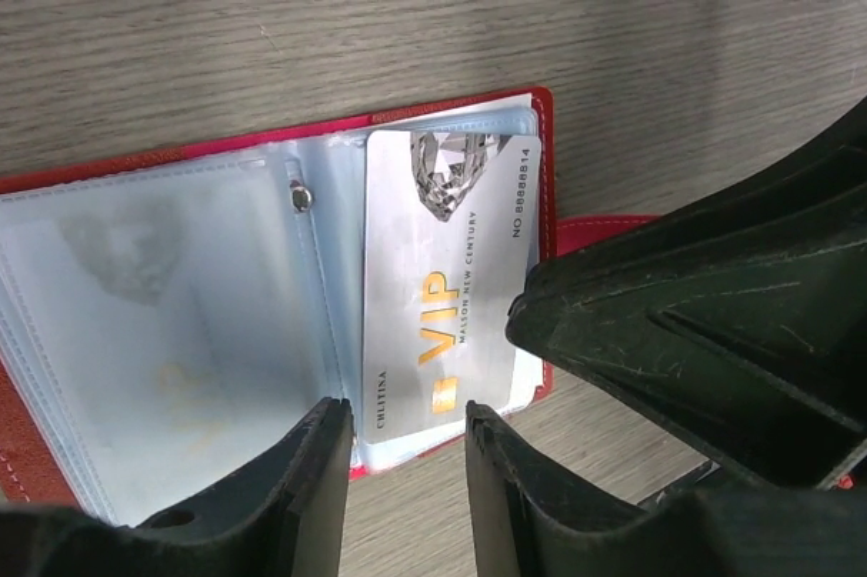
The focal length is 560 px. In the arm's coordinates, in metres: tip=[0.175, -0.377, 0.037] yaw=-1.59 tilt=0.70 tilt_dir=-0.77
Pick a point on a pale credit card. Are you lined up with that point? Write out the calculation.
Pale credit card: at (450, 196)
Going straight down, the gripper lands at: (380, 392)
Gap right in the picture ≈ 0.020 m
Gap up in the picture ≈ 0.053 m
Picture right, in the arm's axes = (cos(yaw), sin(yaw)) = (cos(-1.59), sin(-1.59)) = (-0.019, -1.000)
Picture up, in the arm's axes = (-sin(yaw), cos(yaw)) = (1.000, -0.019)
Move = gap right × picture right + gap up × picture up = 0.020 × (-0.019, -1.000) + 0.053 × (1.000, -0.019) = (0.053, -0.021) m
Target = tip + move = (0.175, -0.377) + (0.053, -0.021) = (0.228, -0.398) m
Length of the move = √(0.053² + (-0.021)²) = 0.057 m
Lined up (within 0.02 m)? 0.057 ≥ 0.02, so no
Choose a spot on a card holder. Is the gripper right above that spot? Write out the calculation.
Card holder: at (170, 310)
Going straight down, the gripper lands at: (380, 392)
Gap right in the picture ≈ -0.051 m
Gap up in the picture ≈ 0.033 m
Picture right, in the arm's axes = (cos(yaw), sin(yaw)) = (cos(-1.59), sin(-1.59)) = (-0.019, -1.000)
Picture up, in the arm's axes = (-sin(yaw), cos(yaw)) = (1.000, -0.019)
Move = gap right × picture right + gap up × picture up = -0.051 × (-0.019, -1.000) + 0.033 × (1.000, -0.019) = (0.034, 0.050) m
Target = tip + move = (0.175, -0.377) + (0.034, 0.050) = (0.209, -0.327) m
Length of the move = √(0.034² + 0.050²) = 0.060 m
Lined up (within 0.02 m)? 0.060 ≥ 0.02, so no
